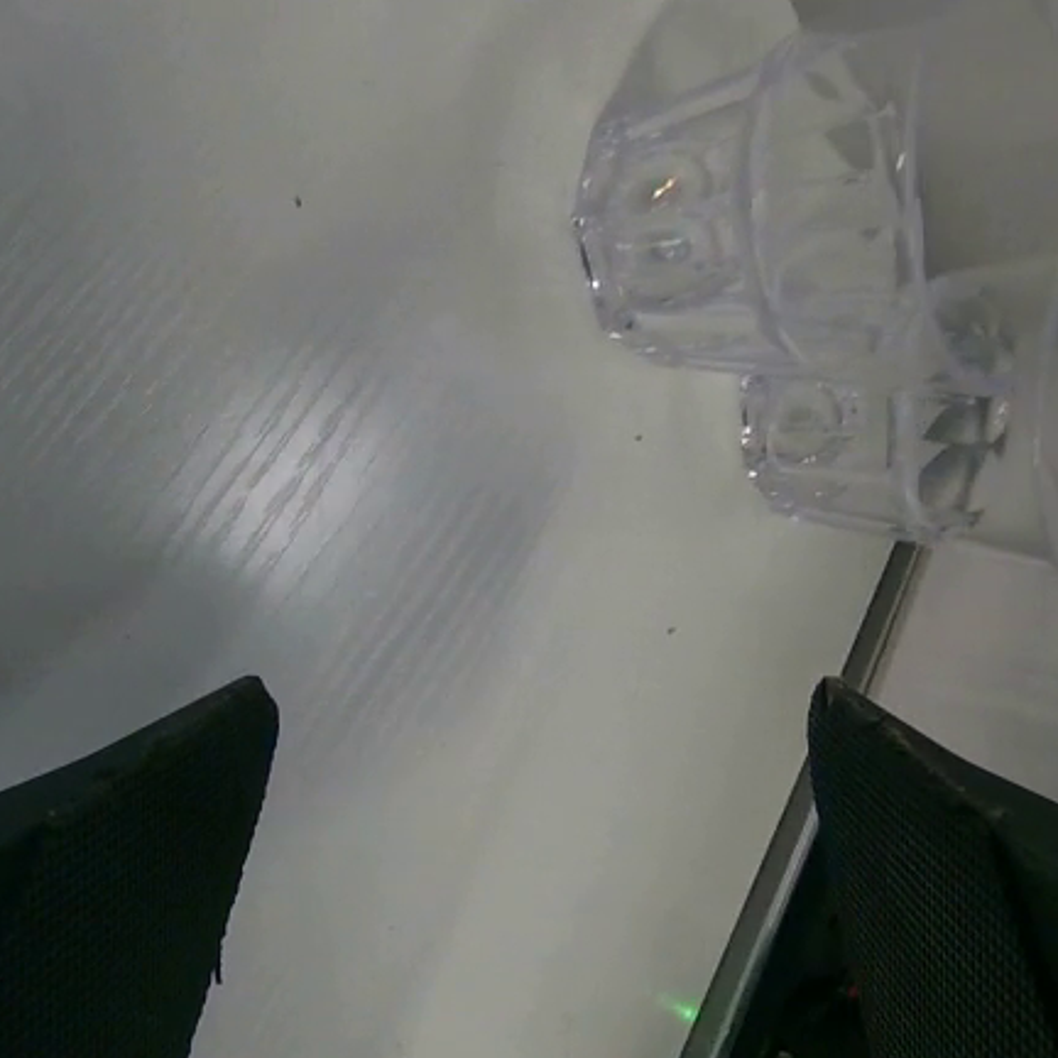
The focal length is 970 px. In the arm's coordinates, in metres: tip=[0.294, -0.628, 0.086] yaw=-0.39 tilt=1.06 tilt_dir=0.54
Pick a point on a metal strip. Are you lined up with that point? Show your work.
Metal strip: pixel (723, 1010)
Going straight down, the gripper lands at: (327, 641)
Gap right in the image ≈ 0.146 m
Gap up in the image ≈ -0.140 m
Image right, in the arm's axes = (cos(yaw), sin(yaw)) = (cos(-0.39), sin(-0.39)) = (0.925, -0.380)
Image up, in the arm's axes = (-sin(yaw), cos(yaw)) = (0.380, 0.925)
Move = gap right × image right + gap up × image up = 0.146 × (0.925, -0.380) + (-0.140) × (0.380, 0.925) = (0.082, -0.185) m
New position = tip + move = (0.294, -0.628) + (0.082, -0.185) = (0.376, -0.813) m
Length of the move = √(0.082² + (-0.185)²) = 0.202 m
Lined up (within 0.02 m)? 0.202 ≥ 0.02, so no
